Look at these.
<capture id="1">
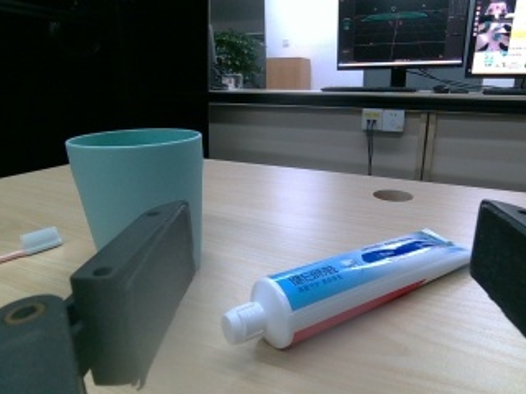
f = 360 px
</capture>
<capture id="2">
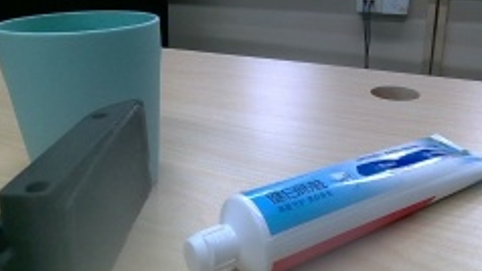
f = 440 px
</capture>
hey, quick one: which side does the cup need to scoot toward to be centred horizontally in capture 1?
right
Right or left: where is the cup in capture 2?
left
